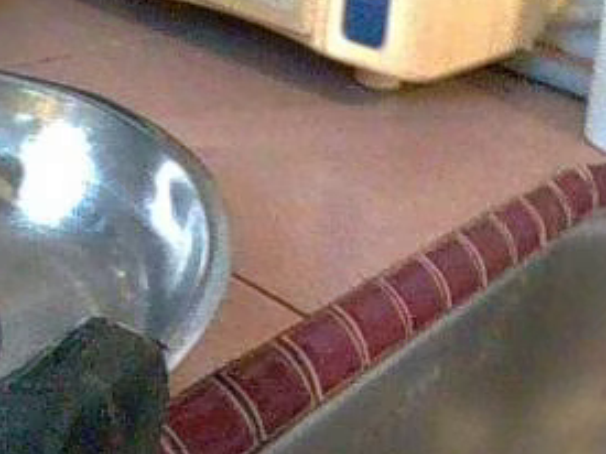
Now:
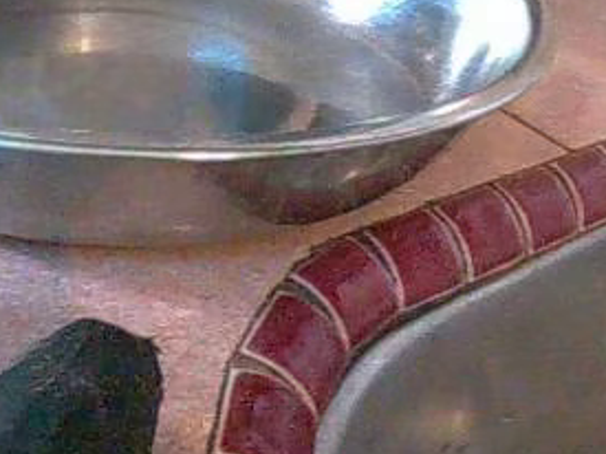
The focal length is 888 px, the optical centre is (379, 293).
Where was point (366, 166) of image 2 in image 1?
hidden
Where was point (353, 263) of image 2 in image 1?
out of view
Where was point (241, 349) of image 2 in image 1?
out of view
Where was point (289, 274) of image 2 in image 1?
out of view
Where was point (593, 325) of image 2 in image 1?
out of view
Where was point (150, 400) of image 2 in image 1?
on the gripper
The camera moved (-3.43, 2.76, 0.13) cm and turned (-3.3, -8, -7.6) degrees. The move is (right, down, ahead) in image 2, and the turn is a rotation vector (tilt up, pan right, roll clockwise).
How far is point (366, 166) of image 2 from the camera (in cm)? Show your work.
Same point in image 1: hidden, so can't triangulate
Depth ≈ 14.5 cm
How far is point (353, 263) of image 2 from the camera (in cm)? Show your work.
Same point in image 1: out of view, so can't triangulate
Depth ≈ 16.4 cm
